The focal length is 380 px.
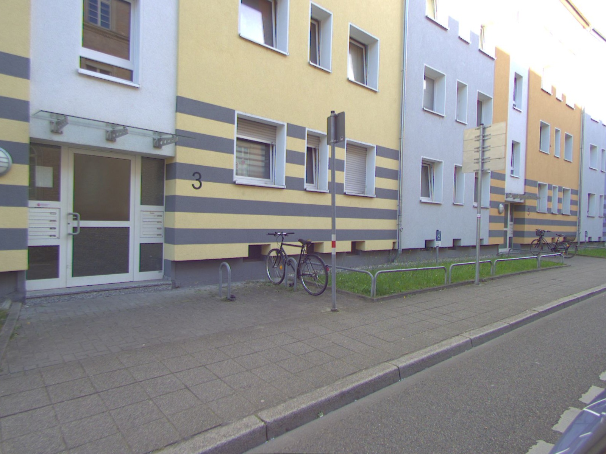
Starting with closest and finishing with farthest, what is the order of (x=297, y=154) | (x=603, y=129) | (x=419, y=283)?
(x=419, y=283) → (x=297, y=154) → (x=603, y=129)

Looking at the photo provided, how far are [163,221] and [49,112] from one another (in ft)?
7.81

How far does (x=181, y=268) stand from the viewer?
673 cm

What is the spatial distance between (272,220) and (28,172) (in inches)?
169

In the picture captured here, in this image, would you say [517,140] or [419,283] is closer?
[419,283]

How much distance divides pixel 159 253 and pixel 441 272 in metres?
6.39

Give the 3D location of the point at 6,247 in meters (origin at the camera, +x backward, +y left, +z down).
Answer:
(-4.87, 3.93, 0.27)

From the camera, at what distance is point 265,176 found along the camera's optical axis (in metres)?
8.48

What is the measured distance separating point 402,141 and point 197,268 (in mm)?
6980

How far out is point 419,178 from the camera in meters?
11.6

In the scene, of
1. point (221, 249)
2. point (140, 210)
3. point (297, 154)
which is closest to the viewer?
point (140, 210)

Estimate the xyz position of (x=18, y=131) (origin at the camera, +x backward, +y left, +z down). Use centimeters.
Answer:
(-492, 382, -124)

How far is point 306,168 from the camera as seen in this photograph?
29.6ft

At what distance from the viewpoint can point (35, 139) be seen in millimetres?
5370

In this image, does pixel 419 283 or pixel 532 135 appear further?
pixel 532 135

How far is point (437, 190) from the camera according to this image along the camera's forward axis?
12.7 m

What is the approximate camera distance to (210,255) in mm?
6941

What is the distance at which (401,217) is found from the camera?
10.8m

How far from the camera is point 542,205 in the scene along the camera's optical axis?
1865 cm

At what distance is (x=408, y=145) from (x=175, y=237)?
7.59 m

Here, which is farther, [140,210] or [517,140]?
[517,140]

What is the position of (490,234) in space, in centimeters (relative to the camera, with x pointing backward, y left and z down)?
(-1468, -722, 29)

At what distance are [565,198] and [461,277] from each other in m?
16.0
